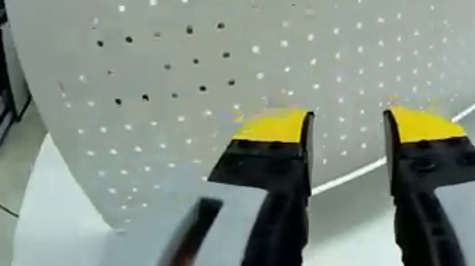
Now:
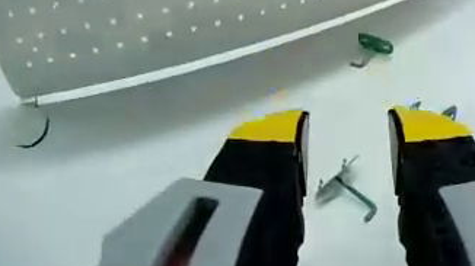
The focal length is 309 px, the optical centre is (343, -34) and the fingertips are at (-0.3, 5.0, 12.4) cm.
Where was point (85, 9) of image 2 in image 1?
[159, 130]
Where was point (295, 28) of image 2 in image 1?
[372, 153]
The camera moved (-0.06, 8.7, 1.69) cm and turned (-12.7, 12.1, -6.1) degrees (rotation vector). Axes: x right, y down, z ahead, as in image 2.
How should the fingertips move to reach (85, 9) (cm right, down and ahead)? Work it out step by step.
Same point in image 1: (159, 130)
Lens distortion: too large to triangulate
Depth by eye ~ 19.0 cm
Right of the camera ~ -21.7 cm
Down from the camera ~ 3.6 cm
Offset = (right, down, depth) - fingertips = (-21.7, 3.6, 19.0) - (-0.3, 5.0, 12.4) = (-21.4, -1.4, 6.6) cm
Would closing now pinch that exact spot? no
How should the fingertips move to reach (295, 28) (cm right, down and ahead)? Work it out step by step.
Same point in image 1: (372, 153)
Lens distortion: too large to triangulate
Depth by eye ~ 35.8 cm
Right of the camera ~ -5.7 cm
Down from the camera ~ 7.4 cm
Offset = (right, down, depth) - fingertips = (-5.7, 7.4, 35.8) - (-0.3, 5.0, 12.4) = (-5.4, 2.4, 23.4) cm
Would closing now pinch that exact spot? no
